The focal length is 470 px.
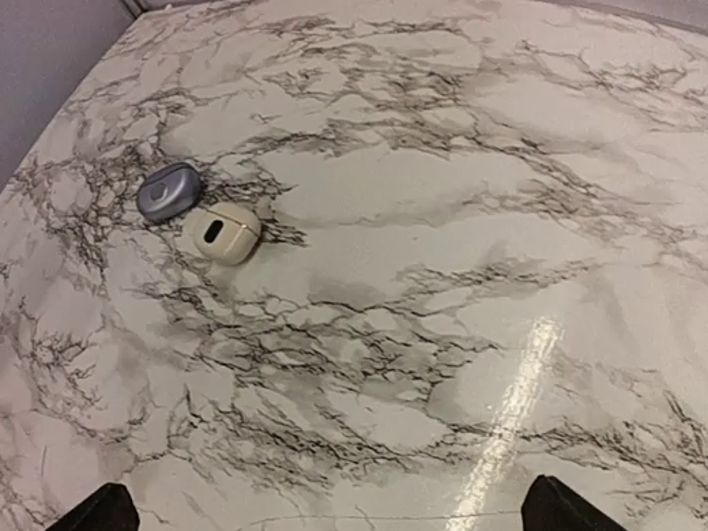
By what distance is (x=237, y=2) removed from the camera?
0.565 m

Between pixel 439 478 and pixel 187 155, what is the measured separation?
0.361 meters

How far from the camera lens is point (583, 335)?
0.808 feet

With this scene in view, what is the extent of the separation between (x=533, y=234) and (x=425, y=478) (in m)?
0.161

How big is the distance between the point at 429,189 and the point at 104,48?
0.713 meters

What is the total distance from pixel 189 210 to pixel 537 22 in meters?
0.361

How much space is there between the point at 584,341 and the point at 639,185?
118mm

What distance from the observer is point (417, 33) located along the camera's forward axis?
1.354ft

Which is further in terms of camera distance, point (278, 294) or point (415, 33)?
point (415, 33)

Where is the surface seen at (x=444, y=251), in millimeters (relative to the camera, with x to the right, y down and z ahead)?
(58, -9, 298)

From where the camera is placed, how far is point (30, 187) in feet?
1.731

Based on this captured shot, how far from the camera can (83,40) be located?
0.662 meters

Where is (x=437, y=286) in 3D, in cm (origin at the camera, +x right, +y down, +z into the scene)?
(5.2, 1.3, 28.9)

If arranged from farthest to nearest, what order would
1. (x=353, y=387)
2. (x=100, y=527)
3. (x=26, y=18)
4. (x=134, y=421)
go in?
1. (x=26, y=18)
2. (x=134, y=421)
3. (x=353, y=387)
4. (x=100, y=527)

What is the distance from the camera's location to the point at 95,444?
12.15 inches

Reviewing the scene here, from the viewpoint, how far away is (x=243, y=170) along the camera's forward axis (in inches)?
15.39

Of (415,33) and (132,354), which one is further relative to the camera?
(415,33)

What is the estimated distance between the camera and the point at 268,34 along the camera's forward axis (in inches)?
19.34

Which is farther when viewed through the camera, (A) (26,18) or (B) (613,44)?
(A) (26,18)

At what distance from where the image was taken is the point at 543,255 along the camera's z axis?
0.276 metres

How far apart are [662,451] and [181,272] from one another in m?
0.355

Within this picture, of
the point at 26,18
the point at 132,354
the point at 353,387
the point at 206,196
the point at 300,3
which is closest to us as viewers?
the point at 353,387

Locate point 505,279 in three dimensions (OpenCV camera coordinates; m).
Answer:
(0.092, 0.008, 0.276)
